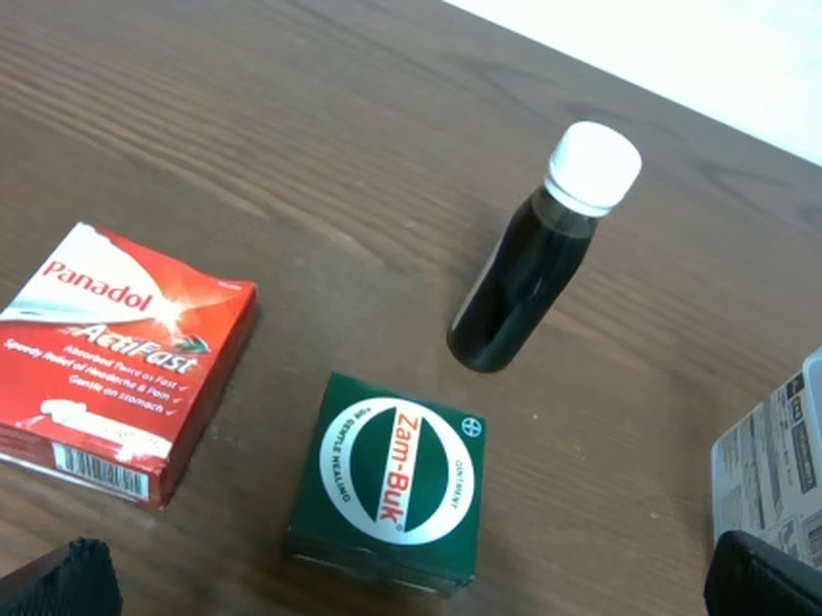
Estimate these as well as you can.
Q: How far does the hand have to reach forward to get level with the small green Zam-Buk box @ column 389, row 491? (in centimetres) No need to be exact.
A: Approx. 10 centimetres.
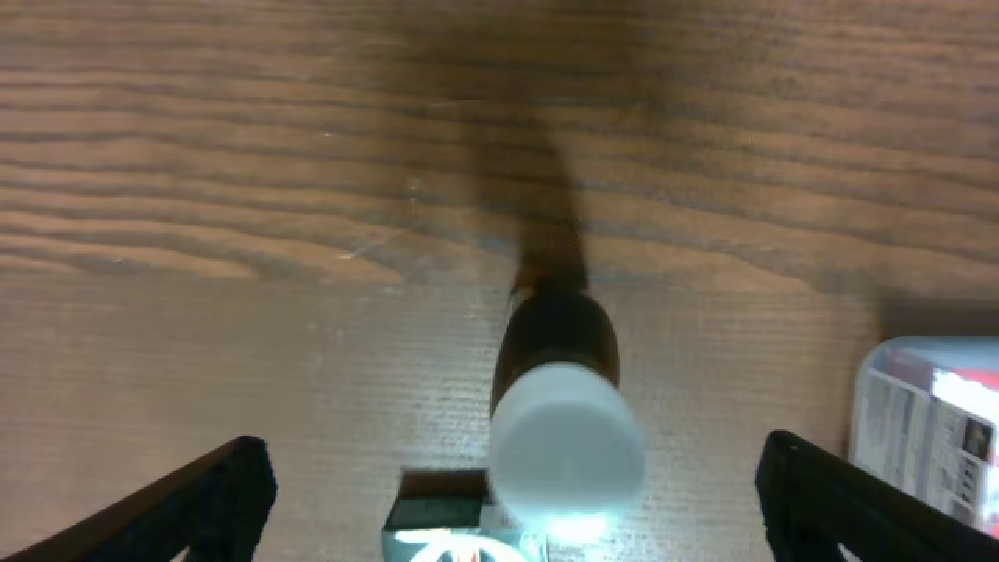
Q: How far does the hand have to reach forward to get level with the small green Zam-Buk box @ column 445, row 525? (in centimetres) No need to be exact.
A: Approx. 6 centimetres.
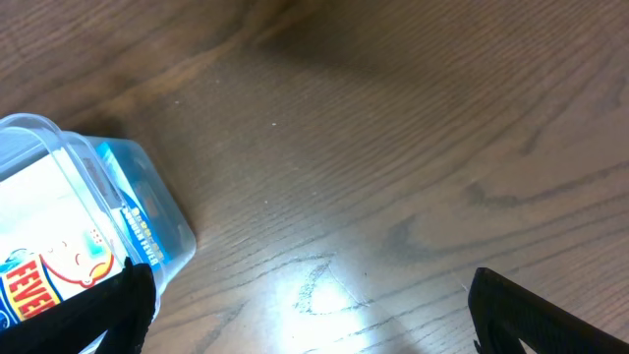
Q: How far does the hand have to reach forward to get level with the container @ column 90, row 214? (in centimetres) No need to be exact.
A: Approx. 10 centimetres.
